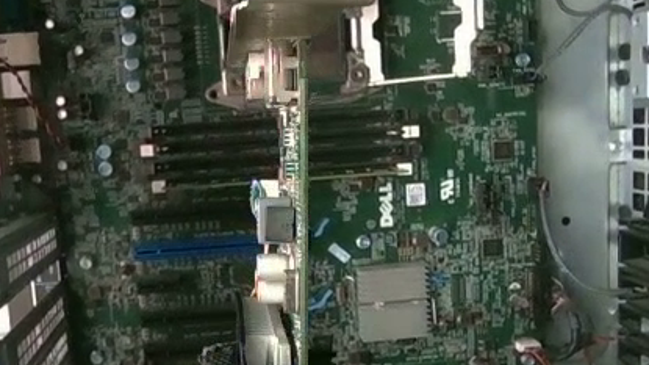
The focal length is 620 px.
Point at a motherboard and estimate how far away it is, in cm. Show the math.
Position in the image: (418, 242)
Endpoints: (43, 155), (535, 127)
Size in pixels = √((535 − 43)² + (155 − 127)²) = 493 px
Actual size ≈ 28.8 cm
Depth = focal length × actual size / size in pixels = 620 × 28.8 / 493 = 36.2 cm
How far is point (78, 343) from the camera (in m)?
0.370
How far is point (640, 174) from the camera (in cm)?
36.8
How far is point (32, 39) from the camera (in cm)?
32.1
